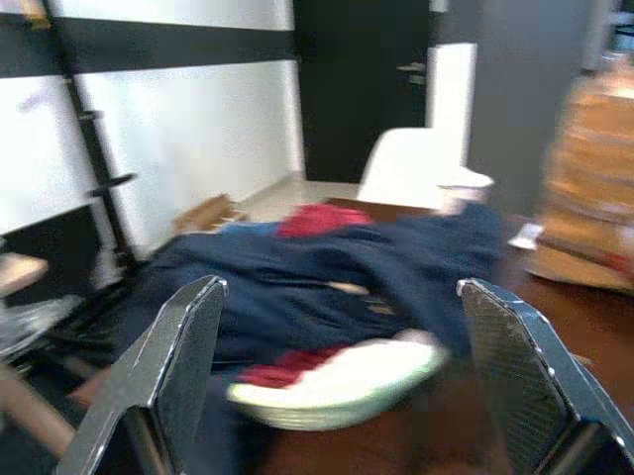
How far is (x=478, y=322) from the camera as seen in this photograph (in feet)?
0.33

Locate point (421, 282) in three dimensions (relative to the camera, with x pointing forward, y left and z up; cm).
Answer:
(32.1, -7.9, -3.8)

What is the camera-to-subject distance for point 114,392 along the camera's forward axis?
0.07m

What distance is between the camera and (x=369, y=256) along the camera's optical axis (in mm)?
333

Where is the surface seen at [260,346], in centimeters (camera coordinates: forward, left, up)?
(32.1, 4.8, -8.9)

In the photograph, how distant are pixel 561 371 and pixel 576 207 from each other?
503 millimetres

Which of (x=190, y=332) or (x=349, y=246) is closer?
(x=190, y=332)

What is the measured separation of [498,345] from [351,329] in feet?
0.80

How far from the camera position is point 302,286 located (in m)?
0.34

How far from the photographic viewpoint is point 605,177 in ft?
1.48

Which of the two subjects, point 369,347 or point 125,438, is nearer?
point 125,438

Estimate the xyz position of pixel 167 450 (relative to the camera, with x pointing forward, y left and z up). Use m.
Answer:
(0.071, 0.027, -0.038)

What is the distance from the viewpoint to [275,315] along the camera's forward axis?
32.6 centimetres

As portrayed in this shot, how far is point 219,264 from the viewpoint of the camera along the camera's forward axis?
1.160 ft

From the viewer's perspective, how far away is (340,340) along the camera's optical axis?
0.32 metres

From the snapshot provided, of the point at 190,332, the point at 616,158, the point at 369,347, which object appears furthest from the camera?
the point at 616,158

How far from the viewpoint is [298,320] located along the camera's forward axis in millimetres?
327

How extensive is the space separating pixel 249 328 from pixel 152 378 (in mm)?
256

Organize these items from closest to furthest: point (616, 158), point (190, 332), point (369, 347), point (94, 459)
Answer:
point (94, 459)
point (190, 332)
point (369, 347)
point (616, 158)

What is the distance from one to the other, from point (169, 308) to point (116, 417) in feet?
0.09

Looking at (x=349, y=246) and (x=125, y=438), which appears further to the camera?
(x=349, y=246)

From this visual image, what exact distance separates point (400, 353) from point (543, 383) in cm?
23.8
